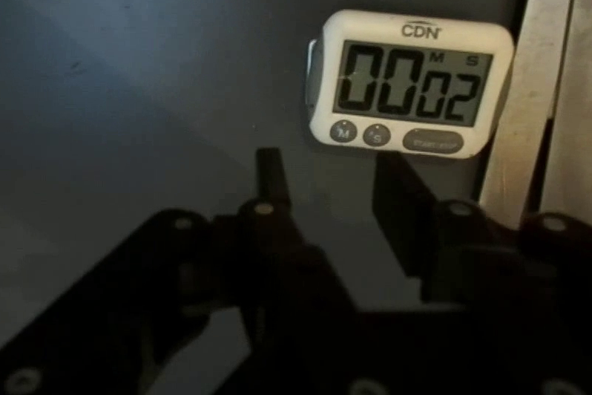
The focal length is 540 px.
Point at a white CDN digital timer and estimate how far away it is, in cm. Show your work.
Pixel: (407, 73)
Endpoints: (307, 75), (502, 93)
Size in pixels = sqrt((502 - 307)**2 + (93 - 75)**2) = 196 px
True size ~ 8.3 cm
Depth = focal length * true size / size in pixels = 540 * 8.3 / 196 = 22.9 cm
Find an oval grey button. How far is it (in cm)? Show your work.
Pixel: (437, 141)
Endpoints: (404, 138), (463, 144)
Size in pixels = sqrt((463 - 404)**2 + (144 - 138)**2) = 59 px
True size ~ 2.7 cm
Depth = focal length * true size / size in pixels = 540 * 2.7 / 59 = 24.7 cm
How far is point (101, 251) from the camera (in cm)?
31.7
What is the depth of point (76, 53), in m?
0.274
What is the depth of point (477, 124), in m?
0.241
